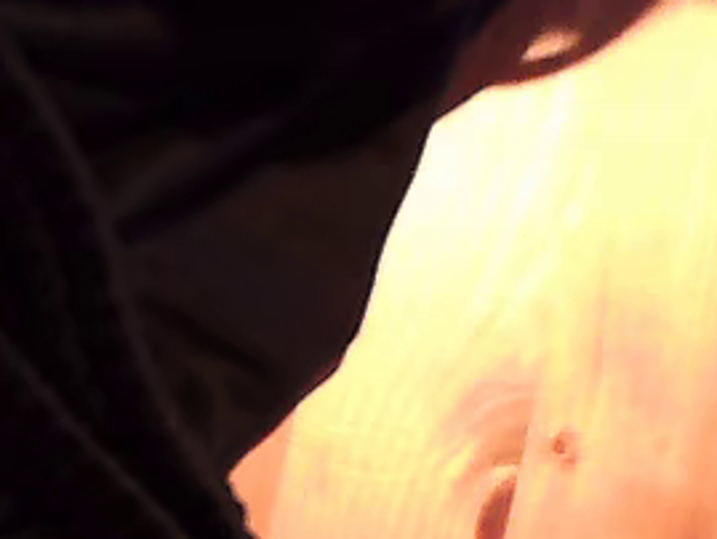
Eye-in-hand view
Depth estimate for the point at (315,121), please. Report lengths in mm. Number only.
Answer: 239
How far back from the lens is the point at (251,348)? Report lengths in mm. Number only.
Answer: 232
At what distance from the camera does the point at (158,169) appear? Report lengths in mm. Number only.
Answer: 230
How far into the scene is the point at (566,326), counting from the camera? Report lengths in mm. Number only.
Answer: 246
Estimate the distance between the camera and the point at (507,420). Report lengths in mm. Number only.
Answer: 242
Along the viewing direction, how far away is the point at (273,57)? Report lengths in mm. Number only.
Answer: 235
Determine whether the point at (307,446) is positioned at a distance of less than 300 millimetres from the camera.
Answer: yes
